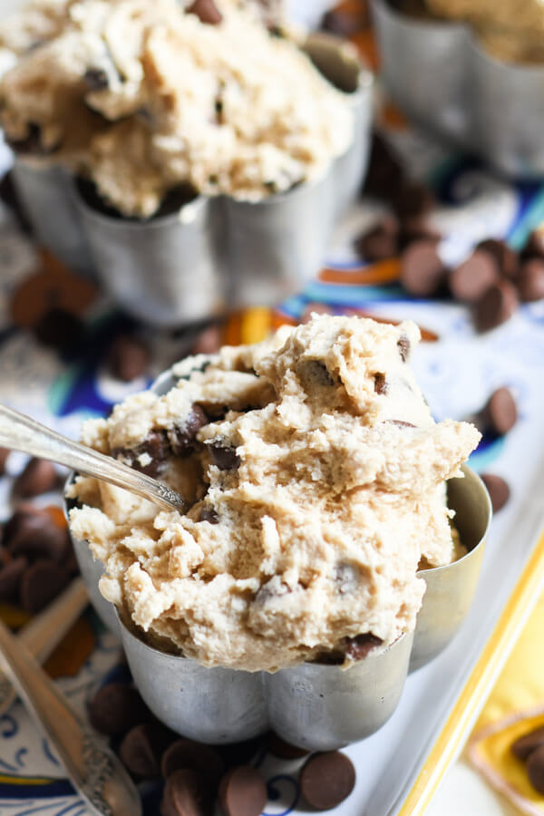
depth of the edible cookie dough at (x=280, y=497) - 28 cm
nearer to lens (pixel (x=16, y=644) / pixel (x=110, y=212)) - pixel (x=16, y=644)
measured depth of the chocolate chip at (x=193, y=761) - 30 cm
the metal cup at (x=455, y=574) camera distance - 29 cm
